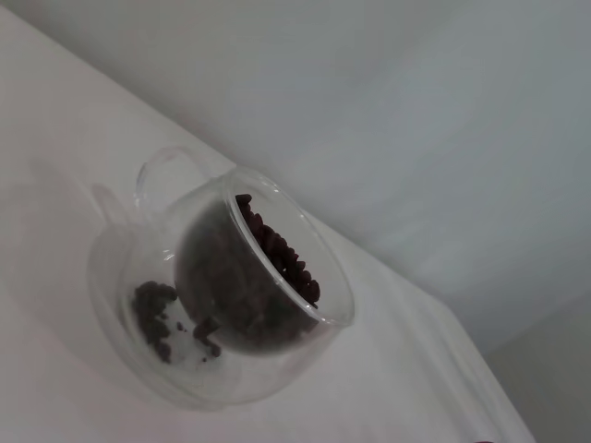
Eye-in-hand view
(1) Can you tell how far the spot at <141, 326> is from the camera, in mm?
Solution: 251 mm
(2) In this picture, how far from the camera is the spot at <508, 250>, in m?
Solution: 0.865 m
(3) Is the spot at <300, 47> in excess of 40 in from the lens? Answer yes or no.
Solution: no
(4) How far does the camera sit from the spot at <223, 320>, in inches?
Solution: 9.2 in
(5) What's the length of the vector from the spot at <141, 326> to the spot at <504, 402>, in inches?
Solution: 26.6 in
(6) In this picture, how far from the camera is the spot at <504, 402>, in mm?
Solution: 785 mm
